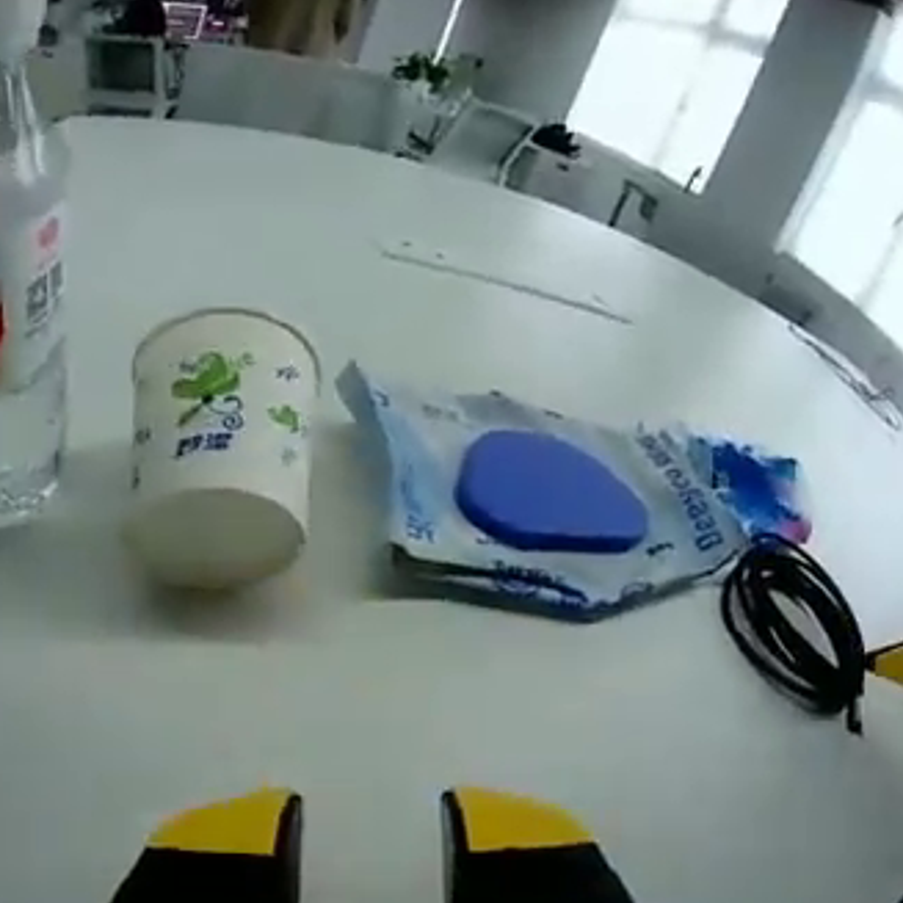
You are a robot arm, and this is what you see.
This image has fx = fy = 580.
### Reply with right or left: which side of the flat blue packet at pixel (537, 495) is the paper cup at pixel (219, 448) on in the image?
Left.

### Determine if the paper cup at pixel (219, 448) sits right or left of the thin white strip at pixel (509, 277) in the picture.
Left.

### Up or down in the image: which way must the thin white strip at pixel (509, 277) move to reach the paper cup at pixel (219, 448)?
Down.

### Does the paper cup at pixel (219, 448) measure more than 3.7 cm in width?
Yes.

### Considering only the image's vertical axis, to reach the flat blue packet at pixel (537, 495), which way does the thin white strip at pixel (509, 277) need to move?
Down.

